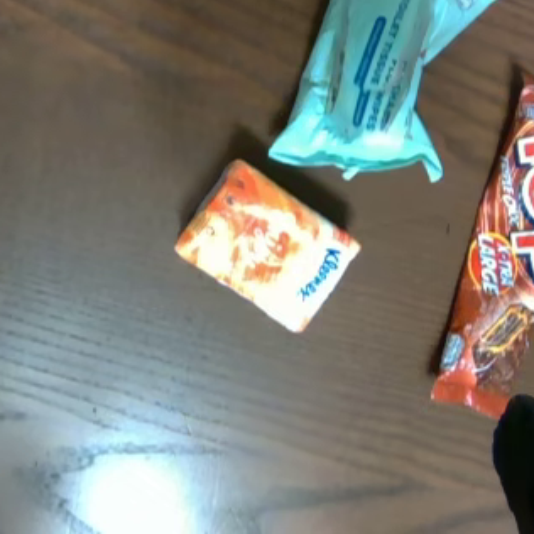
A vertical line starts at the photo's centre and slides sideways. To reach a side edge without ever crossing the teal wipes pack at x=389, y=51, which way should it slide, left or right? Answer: left
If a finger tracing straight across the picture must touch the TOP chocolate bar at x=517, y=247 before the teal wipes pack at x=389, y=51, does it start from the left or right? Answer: right
